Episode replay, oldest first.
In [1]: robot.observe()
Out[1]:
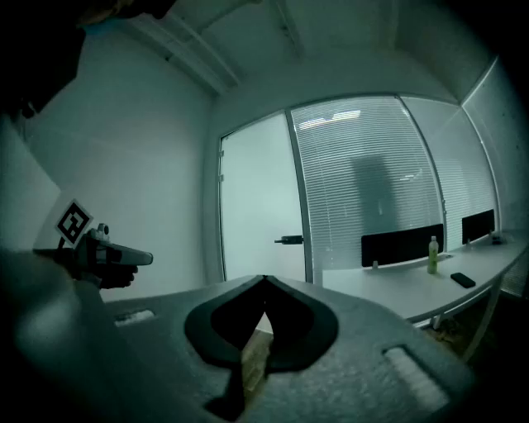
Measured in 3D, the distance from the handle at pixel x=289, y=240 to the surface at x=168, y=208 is 49.6 inches.
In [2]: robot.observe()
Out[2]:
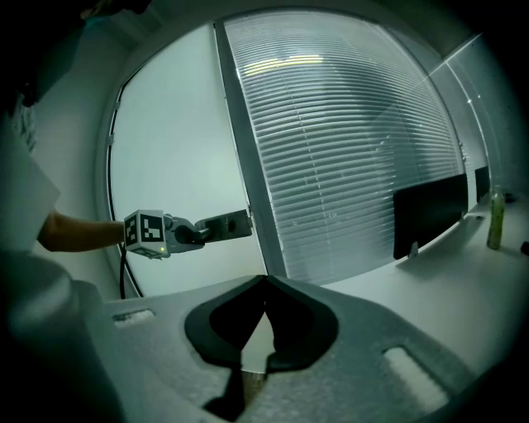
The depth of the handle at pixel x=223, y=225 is 13.6 inches.
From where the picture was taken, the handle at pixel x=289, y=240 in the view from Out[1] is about 40.1 inches away.
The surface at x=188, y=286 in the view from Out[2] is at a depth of 17.4 inches.
